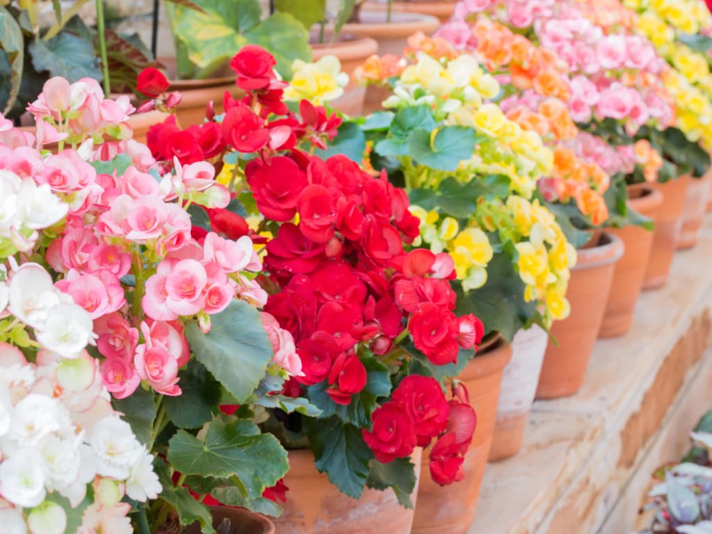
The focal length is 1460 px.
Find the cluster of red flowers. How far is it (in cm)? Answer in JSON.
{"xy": [340, 263], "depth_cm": 102.8}
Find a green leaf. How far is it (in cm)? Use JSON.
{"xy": [231, 454], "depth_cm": 89.1}
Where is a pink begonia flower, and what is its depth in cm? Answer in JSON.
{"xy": [94, 291], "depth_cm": 81.7}
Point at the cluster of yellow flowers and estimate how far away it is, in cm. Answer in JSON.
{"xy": [471, 110], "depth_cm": 130.6}
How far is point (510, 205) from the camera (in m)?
1.28
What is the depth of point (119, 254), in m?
0.85
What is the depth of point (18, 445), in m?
0.74
